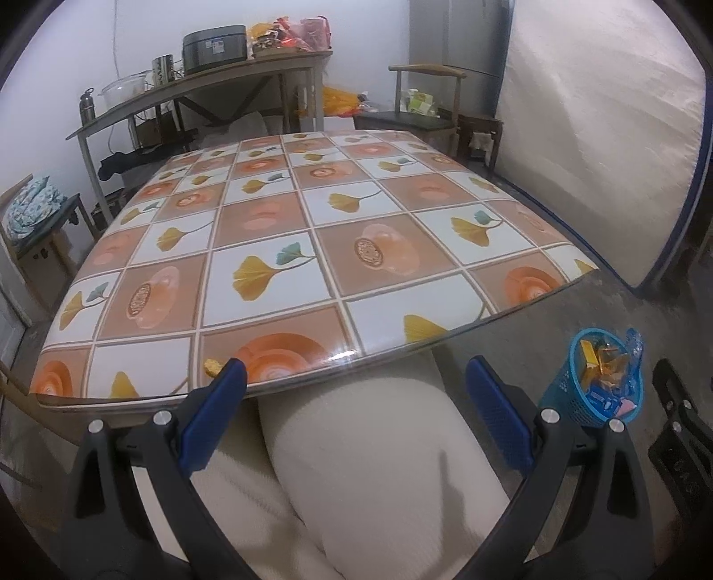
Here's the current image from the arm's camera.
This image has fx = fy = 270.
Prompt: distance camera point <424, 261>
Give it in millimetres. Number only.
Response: 204

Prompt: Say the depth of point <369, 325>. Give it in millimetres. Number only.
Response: 160

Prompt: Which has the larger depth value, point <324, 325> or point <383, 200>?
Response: point <383, 200>

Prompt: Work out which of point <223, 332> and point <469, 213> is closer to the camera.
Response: point <223, 332>

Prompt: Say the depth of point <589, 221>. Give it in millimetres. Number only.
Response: 1017

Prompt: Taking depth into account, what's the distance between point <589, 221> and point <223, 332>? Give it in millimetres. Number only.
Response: 1593

